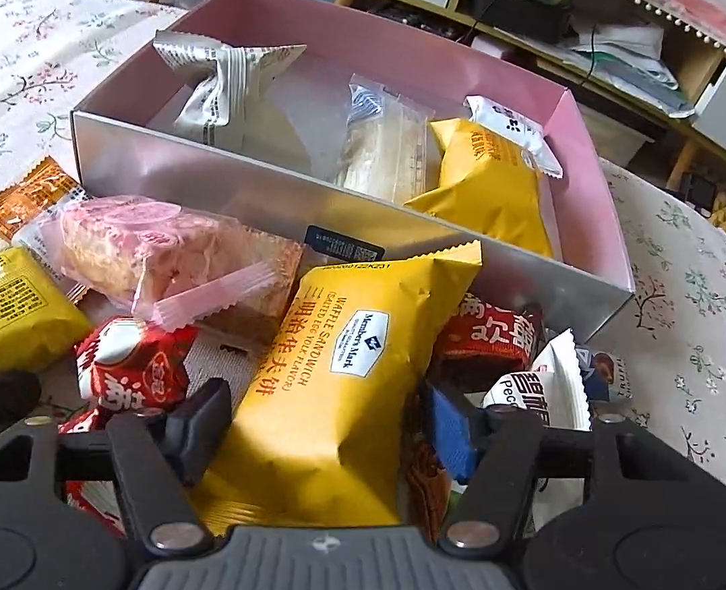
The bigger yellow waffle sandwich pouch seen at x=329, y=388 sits 0.123 m from the camera.
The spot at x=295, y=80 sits 0.295 m from the camera.
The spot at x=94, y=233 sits 0.144 m from the camera.
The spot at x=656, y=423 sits 0.208 m from the camera.
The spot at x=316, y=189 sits 0.177 m from the camera.
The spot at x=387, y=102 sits 0.251 m from the camera.
